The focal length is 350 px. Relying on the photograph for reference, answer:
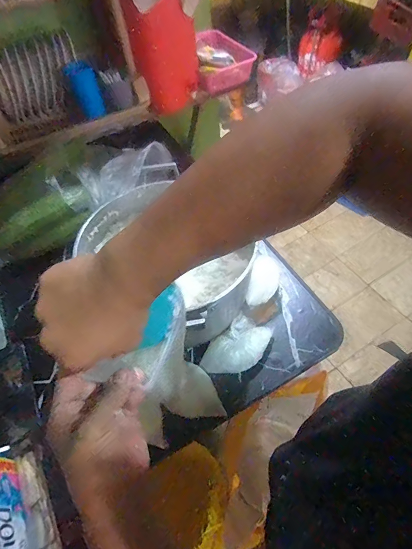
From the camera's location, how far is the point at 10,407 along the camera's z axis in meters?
0.570

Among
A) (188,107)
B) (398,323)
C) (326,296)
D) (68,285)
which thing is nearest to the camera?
(68,285)

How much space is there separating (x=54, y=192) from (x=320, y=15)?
1.831 meters

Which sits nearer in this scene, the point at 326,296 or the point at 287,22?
the point at 326,296

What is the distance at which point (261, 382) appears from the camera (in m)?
0.618

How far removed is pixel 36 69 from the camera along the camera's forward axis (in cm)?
93.7

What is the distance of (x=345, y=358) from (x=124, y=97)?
3.717 ft

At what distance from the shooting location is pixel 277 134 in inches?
8.05

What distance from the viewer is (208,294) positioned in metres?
0.632

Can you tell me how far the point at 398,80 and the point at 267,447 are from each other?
0.984 meters

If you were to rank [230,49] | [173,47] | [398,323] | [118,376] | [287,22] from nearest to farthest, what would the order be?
[118,376], [173,47], [230,49], [398,323], [287,22]

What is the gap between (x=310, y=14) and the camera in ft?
5.932

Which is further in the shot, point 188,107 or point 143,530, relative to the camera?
point 188,107

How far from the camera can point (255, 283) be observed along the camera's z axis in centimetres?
69.7

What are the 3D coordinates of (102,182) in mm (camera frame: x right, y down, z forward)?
(-246, -219, 832)

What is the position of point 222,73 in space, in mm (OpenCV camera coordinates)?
(56, -655, 1105)

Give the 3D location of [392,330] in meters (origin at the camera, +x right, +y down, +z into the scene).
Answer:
(0.742, 0.221, 1.341)

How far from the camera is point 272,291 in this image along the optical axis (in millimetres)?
701

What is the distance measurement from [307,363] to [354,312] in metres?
0.916

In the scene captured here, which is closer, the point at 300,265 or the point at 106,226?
the point at 106,226

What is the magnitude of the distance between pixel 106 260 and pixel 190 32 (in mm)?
925

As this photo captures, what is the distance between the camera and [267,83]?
207.1cm

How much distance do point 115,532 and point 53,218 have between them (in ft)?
2.317
